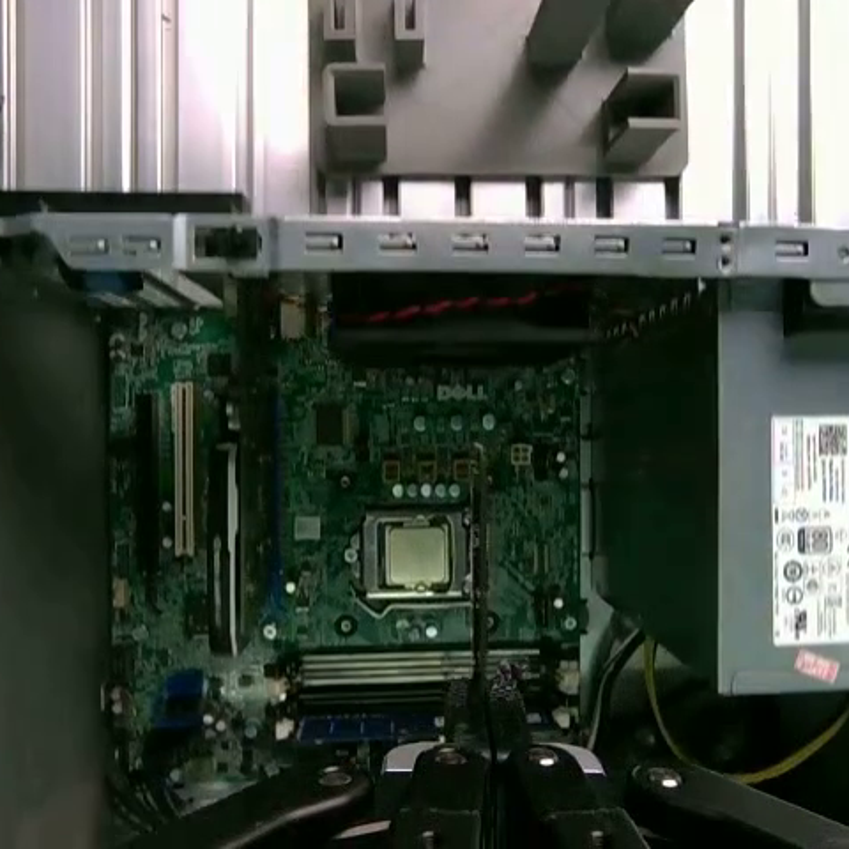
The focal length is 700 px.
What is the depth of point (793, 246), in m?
0.222
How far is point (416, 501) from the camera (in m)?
0.369
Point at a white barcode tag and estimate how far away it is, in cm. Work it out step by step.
Position in the image: (832, 575)
Endpoints: (831, 418), (831, 642)
Size in pixels = 642 - 418 = 224 px
Actual size: about 7.7 cm
Depth = focal length * actual size / size in pixels = 700 * 7.7 / 224 = 24.1 cm
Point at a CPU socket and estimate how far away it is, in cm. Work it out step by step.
Position in the image: (414, 549)
Endpoints: (413, 512), (413, 605)
Size in pixels = 605 - 512 = 93 px
Actual size: about 4.9 cm
Depth = focal length * actual size / size in pixels = 700 * 4.9 / 93 = 36.9 cm
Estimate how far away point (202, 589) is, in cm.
36.0
